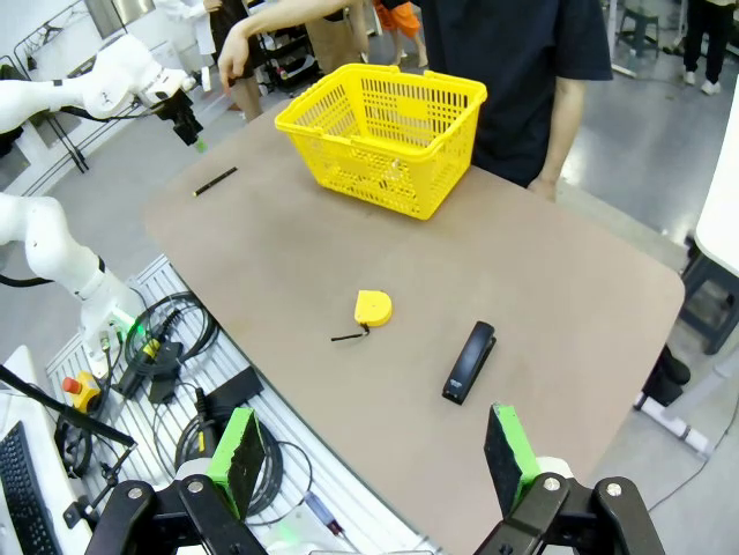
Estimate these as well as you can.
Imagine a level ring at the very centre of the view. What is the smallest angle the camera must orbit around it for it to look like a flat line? about 52°
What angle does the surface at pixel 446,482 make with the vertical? about 90°
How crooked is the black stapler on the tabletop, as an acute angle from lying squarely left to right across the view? about 55°
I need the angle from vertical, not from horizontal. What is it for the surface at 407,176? about 7°
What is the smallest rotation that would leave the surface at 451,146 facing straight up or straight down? about 79°
